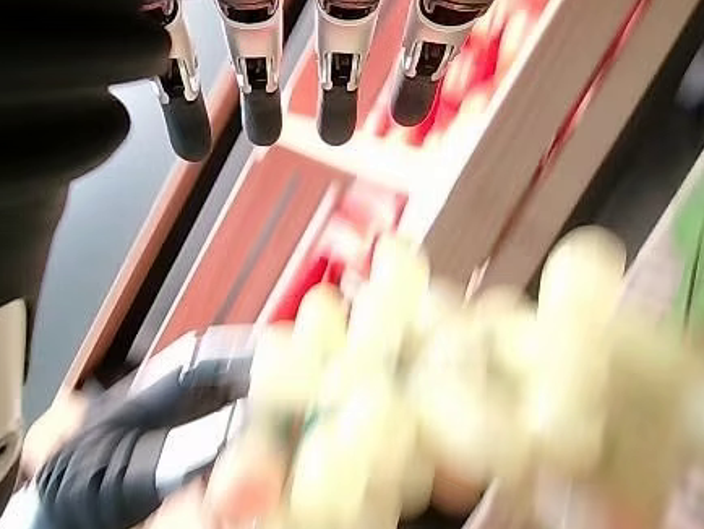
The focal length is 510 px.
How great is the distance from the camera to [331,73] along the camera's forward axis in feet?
0.532

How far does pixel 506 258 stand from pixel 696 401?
0.299 metres

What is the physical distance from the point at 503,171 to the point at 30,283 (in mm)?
367

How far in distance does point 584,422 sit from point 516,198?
0.998 feet

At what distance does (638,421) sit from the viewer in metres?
0.131

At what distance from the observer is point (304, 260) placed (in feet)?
2.328

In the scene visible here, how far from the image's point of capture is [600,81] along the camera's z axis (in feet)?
1.343

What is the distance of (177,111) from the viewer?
0.153 m

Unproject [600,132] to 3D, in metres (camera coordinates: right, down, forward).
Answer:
(0.195, -0.105, 0.428)

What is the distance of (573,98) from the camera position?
0.400 meters

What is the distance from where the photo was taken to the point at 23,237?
6.5 centimetres

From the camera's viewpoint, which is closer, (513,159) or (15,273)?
(15,273)

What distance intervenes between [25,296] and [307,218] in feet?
2.181

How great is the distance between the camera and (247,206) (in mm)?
674

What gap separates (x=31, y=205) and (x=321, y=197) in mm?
678

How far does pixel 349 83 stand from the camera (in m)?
0.167

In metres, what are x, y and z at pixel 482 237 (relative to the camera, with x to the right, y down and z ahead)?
(0.099, -0.021, 0.407)

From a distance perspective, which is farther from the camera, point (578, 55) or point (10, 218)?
point (578, 55)

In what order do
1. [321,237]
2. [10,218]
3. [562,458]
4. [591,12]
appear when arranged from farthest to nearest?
1. [321,237]
2. [591,12]
3. [562,458]
4. [10,218]

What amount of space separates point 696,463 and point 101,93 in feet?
0.512

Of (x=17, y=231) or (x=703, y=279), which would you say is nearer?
(x=17, y=231)

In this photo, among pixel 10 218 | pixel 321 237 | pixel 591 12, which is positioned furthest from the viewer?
pixel 321 237

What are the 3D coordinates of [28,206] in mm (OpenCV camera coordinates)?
(-41, -7, 61)
